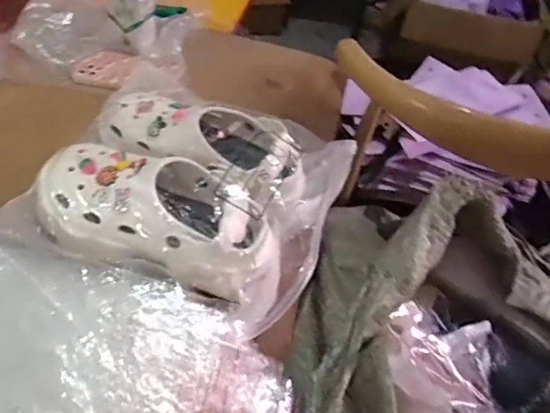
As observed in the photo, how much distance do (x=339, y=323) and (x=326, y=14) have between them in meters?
1.54

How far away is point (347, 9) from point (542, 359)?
1.47 meters

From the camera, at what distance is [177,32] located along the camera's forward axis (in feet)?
2.52

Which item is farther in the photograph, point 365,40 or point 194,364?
point 365,40

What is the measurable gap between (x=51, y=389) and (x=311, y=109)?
1.655ft

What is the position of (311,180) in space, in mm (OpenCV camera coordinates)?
(40, -32, 578)

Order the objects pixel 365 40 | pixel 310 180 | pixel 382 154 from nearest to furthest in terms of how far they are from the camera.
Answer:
pixel 310 180, pixel 382 154, pixel 365 40

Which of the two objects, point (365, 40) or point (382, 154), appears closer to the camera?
point (382, 154)

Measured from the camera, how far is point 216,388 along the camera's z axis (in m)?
0.44

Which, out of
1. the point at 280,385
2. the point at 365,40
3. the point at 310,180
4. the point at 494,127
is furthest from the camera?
the point at 365,40

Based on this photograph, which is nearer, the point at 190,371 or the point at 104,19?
the point at 190,371

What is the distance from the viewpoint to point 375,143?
2.859 feet

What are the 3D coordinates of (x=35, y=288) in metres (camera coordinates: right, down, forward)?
(-0.221, 0.075, 0.435)

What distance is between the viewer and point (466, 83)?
0.95 meters

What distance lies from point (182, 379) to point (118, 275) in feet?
0.36

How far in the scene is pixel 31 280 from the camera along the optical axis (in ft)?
1.44

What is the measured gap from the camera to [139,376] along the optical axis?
0.42 meters

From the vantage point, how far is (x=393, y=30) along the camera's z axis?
1.75 metres

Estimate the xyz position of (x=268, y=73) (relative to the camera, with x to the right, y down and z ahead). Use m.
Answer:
(-0.012, -0.211, 0.751)

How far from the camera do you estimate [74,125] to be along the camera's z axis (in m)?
0.66

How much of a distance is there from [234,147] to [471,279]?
415 millimetres

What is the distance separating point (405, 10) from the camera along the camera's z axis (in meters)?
1.68

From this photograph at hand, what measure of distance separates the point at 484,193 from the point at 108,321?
1.536 feet
